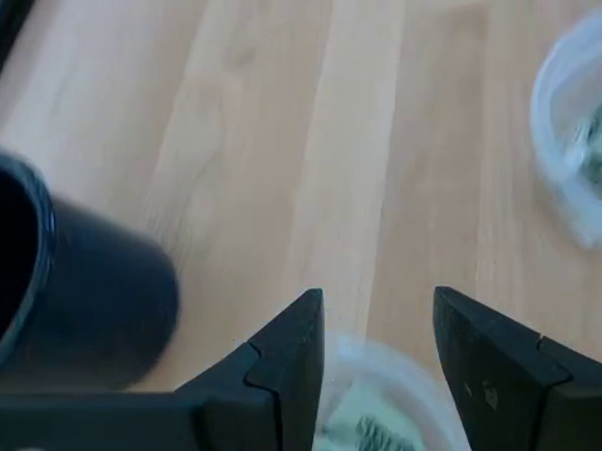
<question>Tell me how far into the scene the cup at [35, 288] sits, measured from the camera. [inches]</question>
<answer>5.4 inches</answer>
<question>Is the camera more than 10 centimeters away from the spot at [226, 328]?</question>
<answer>Yes</answer>
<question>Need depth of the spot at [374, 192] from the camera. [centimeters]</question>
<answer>21.2 centimeters</answer>
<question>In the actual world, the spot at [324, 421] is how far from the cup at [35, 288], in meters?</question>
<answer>0.120 meters</answer>
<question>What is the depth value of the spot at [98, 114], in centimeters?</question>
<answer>29.1 centimeters</answer>
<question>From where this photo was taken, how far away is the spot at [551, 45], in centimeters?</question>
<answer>21.2 centimeters</answer>
